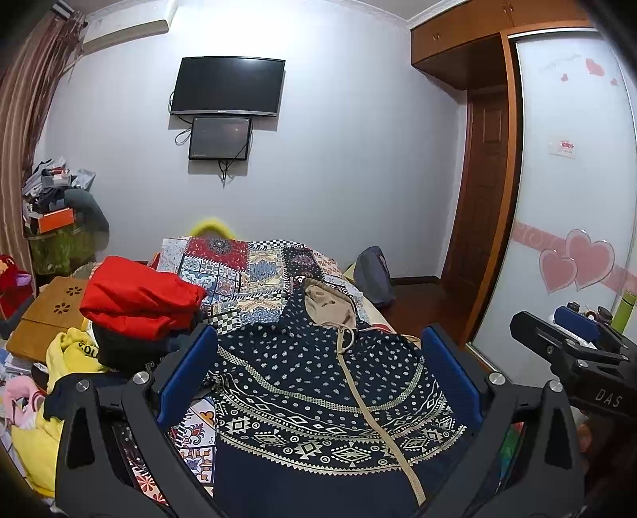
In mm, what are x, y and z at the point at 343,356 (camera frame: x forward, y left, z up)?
(516, -57, -223)

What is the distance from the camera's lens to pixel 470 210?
72.30 inches

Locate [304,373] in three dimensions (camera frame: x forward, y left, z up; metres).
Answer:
(0.428, 0.027, -0.222)

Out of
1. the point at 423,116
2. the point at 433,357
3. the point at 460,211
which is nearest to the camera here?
the point at 433,357

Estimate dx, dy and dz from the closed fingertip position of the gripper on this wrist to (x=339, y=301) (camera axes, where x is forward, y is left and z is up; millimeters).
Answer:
(624, -64, -105)

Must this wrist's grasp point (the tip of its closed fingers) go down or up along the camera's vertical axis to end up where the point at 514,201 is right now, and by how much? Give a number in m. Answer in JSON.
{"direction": "up", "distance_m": 0.314}

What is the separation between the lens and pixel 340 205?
5.834 ft

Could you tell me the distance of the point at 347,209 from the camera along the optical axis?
1.806m

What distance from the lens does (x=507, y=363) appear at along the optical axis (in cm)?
91.3

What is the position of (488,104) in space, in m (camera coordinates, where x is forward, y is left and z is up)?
(1.425, -1.478, 1.318)

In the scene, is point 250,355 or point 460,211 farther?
point 460,211

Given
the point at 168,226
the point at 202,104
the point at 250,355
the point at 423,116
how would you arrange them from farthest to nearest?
the point at 423,116, the point at 168,226, the point at 202,104, the point at 250,355

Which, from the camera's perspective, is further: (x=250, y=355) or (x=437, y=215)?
(x=437, y=215)

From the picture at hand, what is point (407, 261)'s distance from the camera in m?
2.159

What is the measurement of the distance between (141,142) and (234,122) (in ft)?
2.214

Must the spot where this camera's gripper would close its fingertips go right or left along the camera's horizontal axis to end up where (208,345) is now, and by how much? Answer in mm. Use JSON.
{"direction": "left", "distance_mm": 50}

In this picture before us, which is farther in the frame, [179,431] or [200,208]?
[200,208]

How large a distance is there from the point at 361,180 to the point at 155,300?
1647 mm

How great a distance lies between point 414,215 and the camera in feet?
6.550

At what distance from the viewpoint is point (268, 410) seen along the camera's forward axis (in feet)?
1.015

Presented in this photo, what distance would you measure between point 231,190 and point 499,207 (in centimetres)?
201.3

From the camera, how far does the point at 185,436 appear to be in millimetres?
255

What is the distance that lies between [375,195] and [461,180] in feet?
3.008

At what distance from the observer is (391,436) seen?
269 mm

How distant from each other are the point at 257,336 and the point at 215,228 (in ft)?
4.100

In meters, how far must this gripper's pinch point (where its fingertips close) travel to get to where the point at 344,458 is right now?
0.234

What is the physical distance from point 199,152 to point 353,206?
45.64 inches
